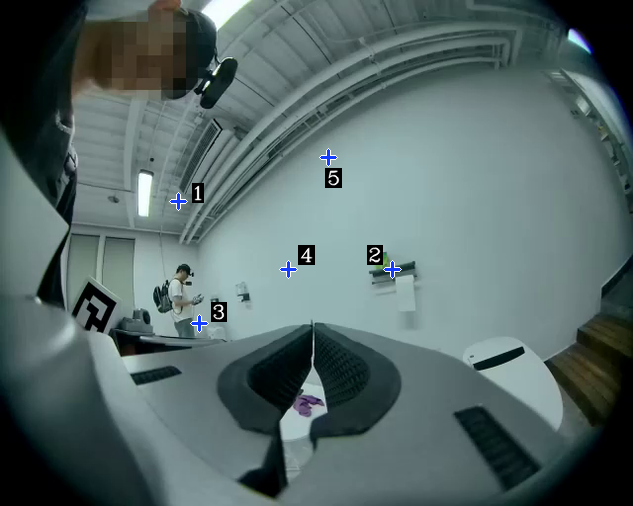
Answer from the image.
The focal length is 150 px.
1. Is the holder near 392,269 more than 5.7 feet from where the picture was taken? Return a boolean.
false
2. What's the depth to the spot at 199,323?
Depth: 9.4 feet.
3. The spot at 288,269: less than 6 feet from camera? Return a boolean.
true
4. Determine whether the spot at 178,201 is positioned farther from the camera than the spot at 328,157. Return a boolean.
true
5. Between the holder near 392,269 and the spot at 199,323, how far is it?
About 13.7 feet, straight-line.
